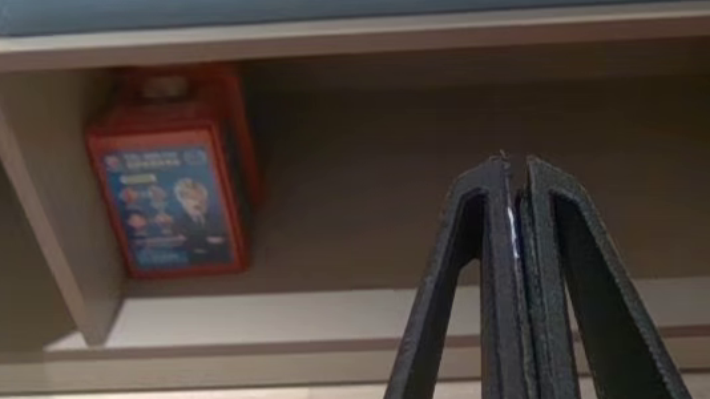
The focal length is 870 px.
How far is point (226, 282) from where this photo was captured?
987 mm

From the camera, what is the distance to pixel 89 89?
91.2 cm

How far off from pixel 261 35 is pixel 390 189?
1.374 ft

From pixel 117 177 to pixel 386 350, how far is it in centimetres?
33.2

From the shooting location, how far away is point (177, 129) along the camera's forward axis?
35.28 inches

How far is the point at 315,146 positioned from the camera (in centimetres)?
117.1

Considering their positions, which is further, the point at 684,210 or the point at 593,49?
the point at 593,49

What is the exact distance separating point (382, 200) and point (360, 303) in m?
0.17

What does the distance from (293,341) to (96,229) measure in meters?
0.23

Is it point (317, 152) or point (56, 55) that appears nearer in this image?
point (56, 55)

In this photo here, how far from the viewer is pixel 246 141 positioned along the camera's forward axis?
1026 millimetres

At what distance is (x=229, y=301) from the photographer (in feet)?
3.17

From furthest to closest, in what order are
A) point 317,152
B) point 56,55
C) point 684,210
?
1. point 317,152
2. point 684,210
3. point 56,55

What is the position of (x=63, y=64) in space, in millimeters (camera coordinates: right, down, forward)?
(-233, -109, 727)

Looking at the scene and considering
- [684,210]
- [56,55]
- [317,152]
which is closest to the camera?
[56,55]

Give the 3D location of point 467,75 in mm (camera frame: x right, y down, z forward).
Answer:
(166, -180, 1238)

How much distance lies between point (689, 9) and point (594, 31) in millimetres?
76

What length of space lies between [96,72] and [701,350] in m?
0.70

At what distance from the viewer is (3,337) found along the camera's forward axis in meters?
0.97

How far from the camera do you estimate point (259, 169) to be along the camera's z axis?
110.0 centimetres

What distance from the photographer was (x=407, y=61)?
1.23m

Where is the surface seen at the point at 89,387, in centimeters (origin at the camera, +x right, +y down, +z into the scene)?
(-28.7, 20.7, 97.3)
